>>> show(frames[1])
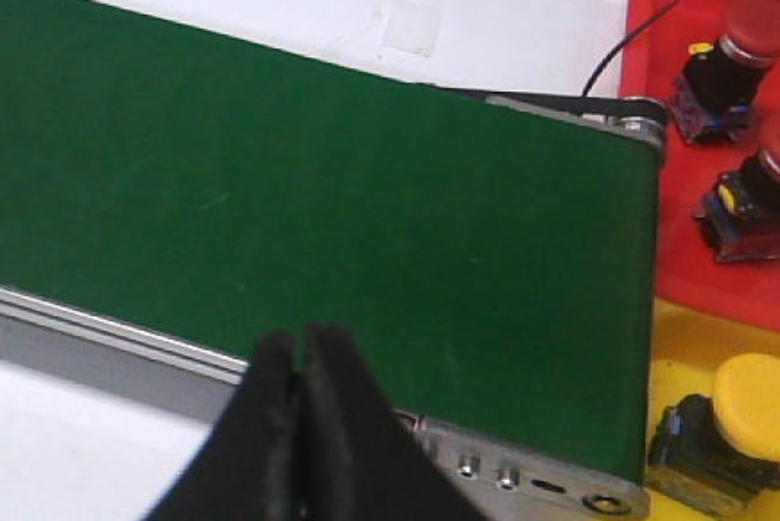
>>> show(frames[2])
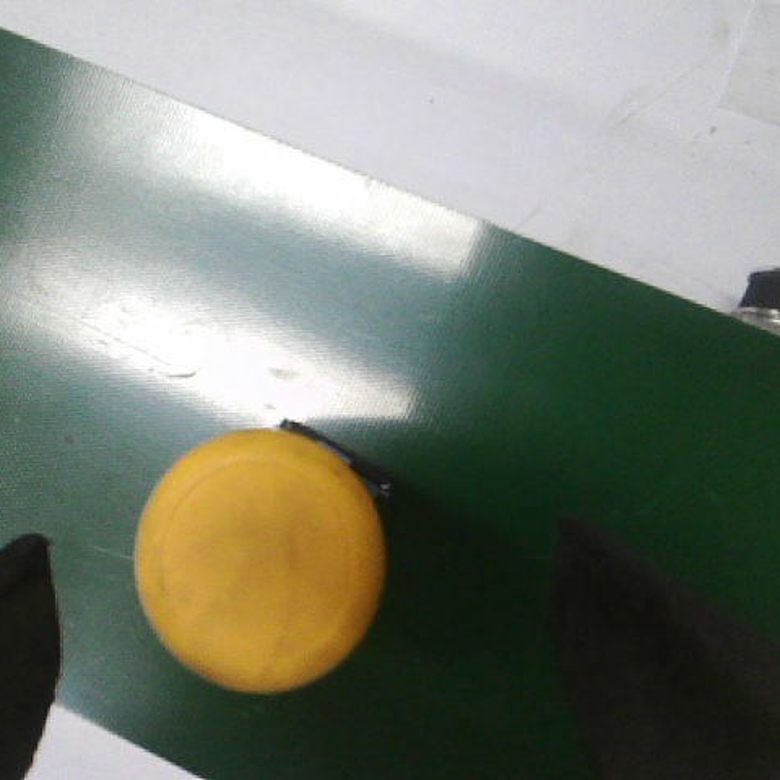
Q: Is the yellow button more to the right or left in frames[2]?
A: left
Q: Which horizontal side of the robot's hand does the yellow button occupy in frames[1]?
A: right
